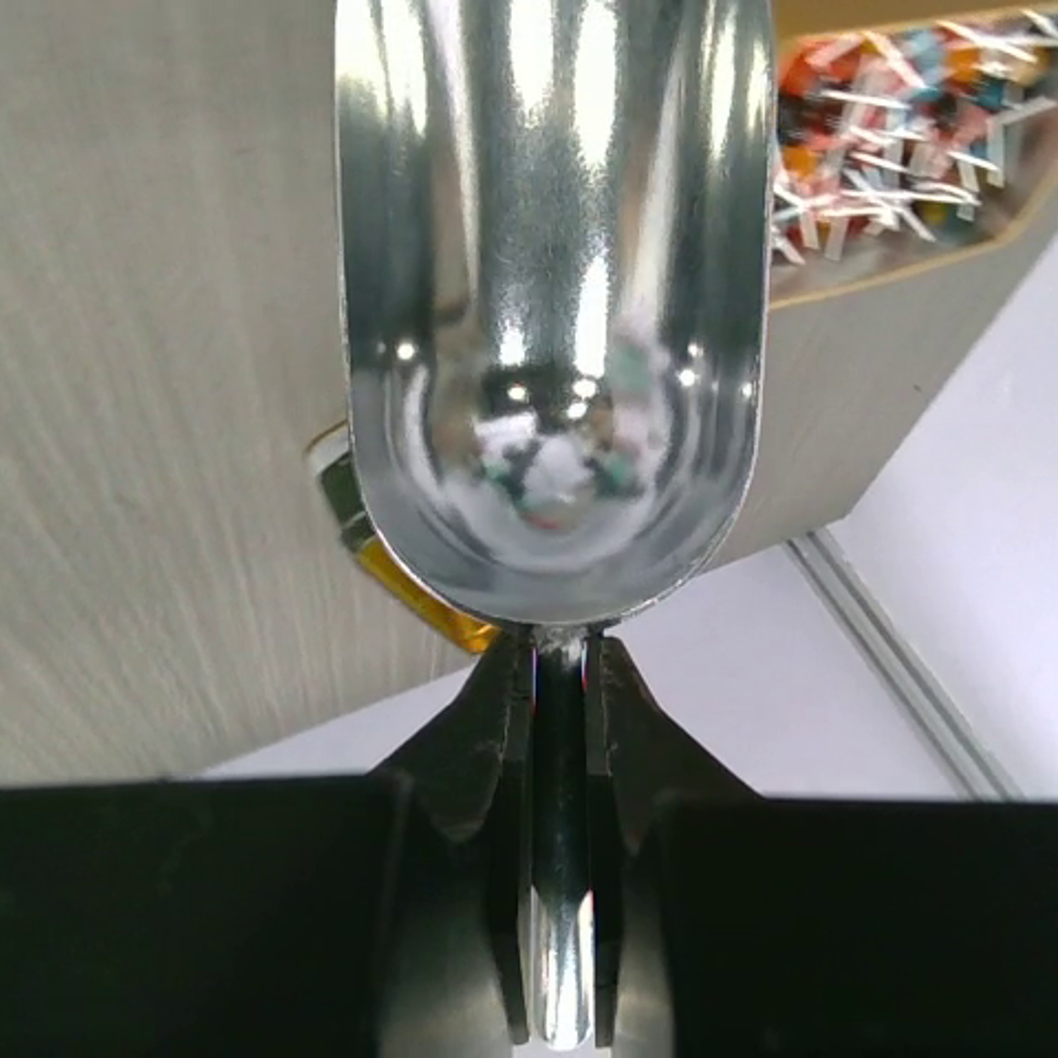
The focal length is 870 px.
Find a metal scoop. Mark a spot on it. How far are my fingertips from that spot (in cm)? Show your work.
Where the fingertips would meet: pixel (564, 632), depth: about 14.9 cm
Metal scoop: pixel (556, 159), depth: about 12.5 cm
Forward = object depth - fingertip depth = 12.5 - 14.9 = -2.4 cm
Right of the fingertips: about -0.1 cm
Down from the fingertips: about -7.1 cm
Straight-line distance = sqrt(forward^2 + right^2 + down^2) = sqrt((-2.4)^2 + (-0.1)^2 + (-7.1)^2) = 7.5 cm
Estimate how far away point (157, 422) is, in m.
0.31
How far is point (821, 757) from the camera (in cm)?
72.0
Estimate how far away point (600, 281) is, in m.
0.13
